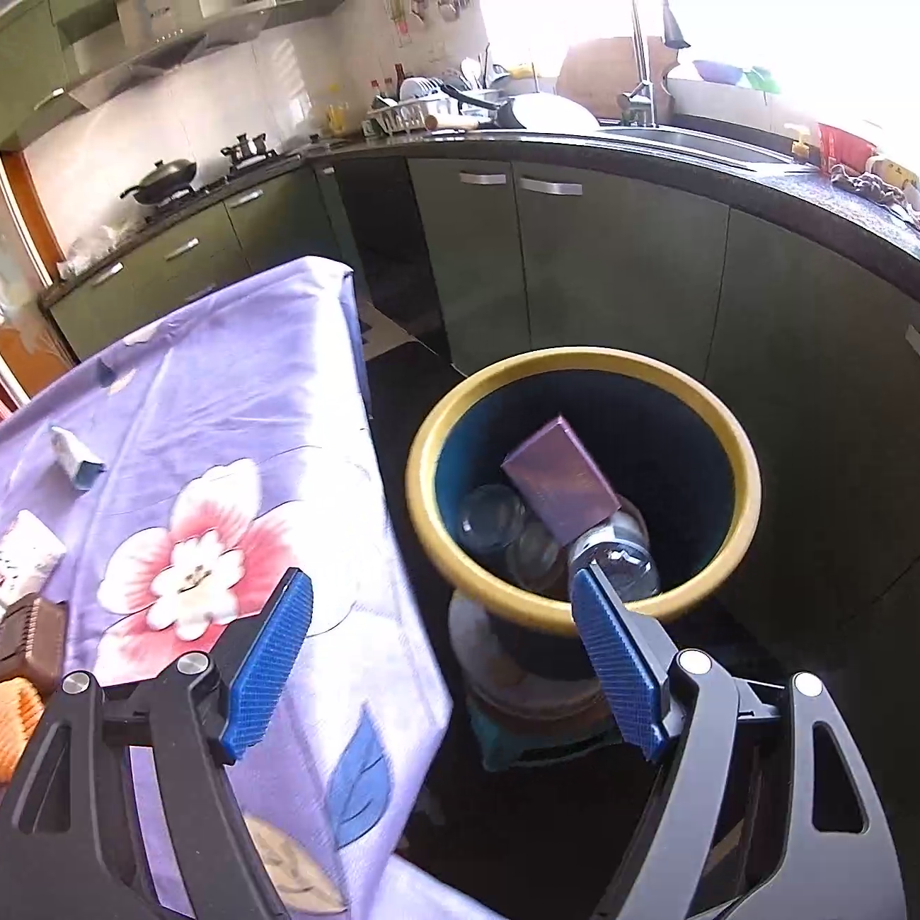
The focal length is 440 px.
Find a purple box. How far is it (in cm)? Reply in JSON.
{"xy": [565, 487], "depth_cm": 29.2}
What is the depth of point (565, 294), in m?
0.683
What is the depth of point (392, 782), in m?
0.134
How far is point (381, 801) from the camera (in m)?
0.125
